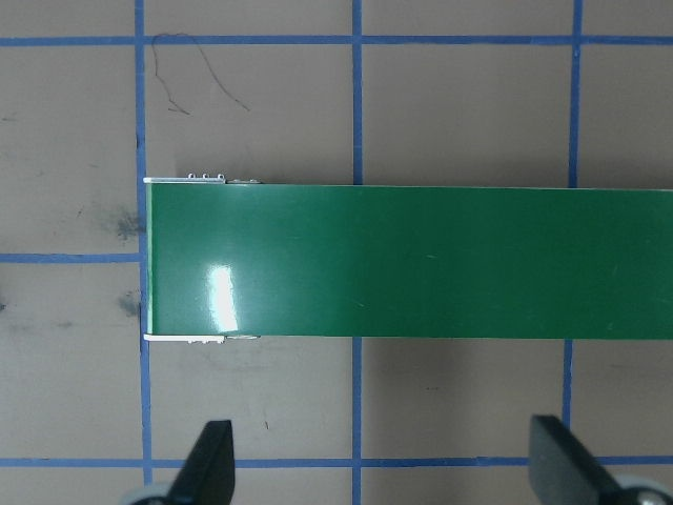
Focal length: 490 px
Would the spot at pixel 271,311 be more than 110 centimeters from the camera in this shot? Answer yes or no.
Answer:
no
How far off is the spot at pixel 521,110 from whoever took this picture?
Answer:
54.4 centimeters
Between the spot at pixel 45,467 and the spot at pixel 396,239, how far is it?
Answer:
48.2 centimeters
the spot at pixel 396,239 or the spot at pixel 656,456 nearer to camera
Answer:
the spot at pixel 396,239
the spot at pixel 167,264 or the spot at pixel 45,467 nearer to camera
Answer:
the spot at pixel 167,264
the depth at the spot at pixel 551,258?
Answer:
48.2 centimeters
